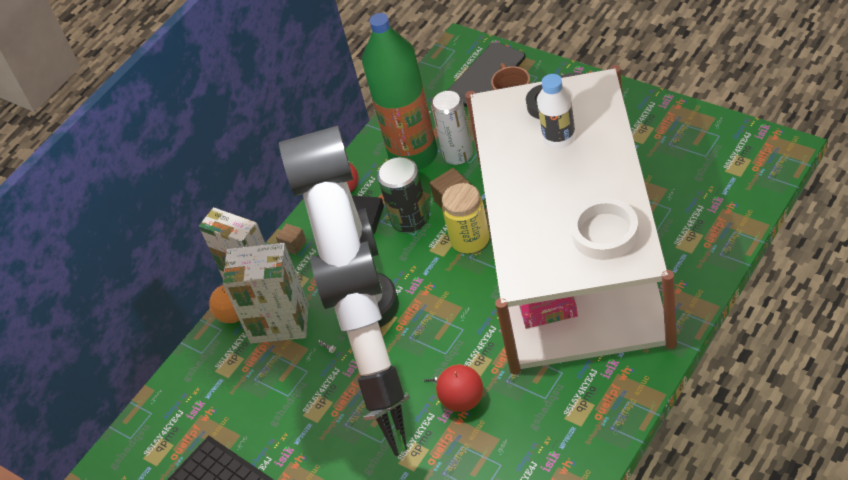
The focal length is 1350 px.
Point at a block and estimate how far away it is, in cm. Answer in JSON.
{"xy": [292, 238], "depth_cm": 224.2}
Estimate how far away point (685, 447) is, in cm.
279.9
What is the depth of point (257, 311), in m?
2.092
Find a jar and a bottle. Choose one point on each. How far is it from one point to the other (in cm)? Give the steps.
Jar: pixel (465, 218), depth ≈ 213.0 cm
Bottle: pixel (556, 113), depth ≈ 202.2 cm
Gap in the image plane ≈ 20.5 cm
Depth gap = 213.0 − 202.2 = 10.8 cm
Distance = √(gap in the image plane² + depth gap²) = √(20.5² + 10.8²) = 23.2 cm
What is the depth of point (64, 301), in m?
2.376
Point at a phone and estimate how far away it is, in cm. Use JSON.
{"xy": [486, 69], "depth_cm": 245.8}
